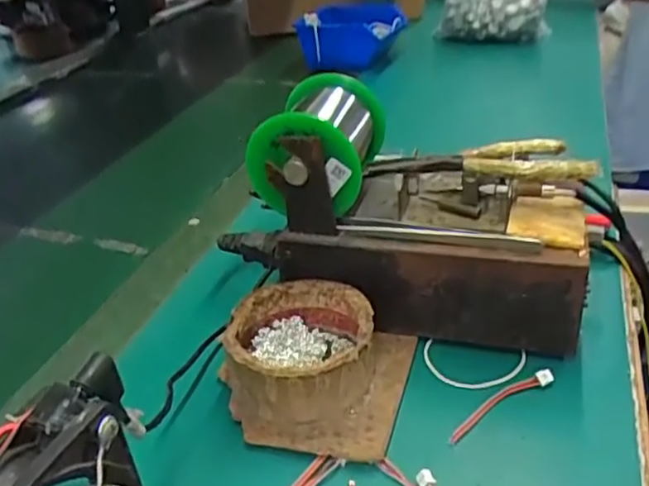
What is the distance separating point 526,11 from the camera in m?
1.24

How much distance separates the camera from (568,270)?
34.1 cm

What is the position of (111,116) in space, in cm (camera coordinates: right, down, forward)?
(-39.1, -23.1, 116.1)

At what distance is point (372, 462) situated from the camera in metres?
0.32

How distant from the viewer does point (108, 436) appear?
0.20 metres

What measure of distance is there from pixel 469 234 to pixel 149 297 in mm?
238

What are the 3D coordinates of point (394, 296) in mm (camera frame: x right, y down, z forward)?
(42, 32, 381)

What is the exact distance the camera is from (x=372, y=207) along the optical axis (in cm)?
42.0

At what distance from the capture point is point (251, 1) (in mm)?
1063

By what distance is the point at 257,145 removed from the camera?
14.33 inches

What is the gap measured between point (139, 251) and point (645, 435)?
15.03 inches

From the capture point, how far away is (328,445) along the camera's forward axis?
0.33m

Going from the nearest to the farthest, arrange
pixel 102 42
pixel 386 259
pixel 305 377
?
1. pixel 305 377
2. pixel 386 259
3. pixel 102 42

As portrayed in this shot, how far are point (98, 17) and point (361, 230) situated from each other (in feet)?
2.98

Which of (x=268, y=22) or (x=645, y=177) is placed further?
(x=645, y=177)

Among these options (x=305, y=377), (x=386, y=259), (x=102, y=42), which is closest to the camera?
(x=305, y=377)

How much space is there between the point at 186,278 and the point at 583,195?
0.28 metres

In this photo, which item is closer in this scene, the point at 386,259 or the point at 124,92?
the point at 386,259

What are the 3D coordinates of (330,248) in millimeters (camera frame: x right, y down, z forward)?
(4, 3, 379)

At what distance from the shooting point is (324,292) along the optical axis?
387 mm

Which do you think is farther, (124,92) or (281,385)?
(124,92)

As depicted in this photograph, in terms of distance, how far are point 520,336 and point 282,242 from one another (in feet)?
0.49

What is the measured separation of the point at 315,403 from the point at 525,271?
0.13m
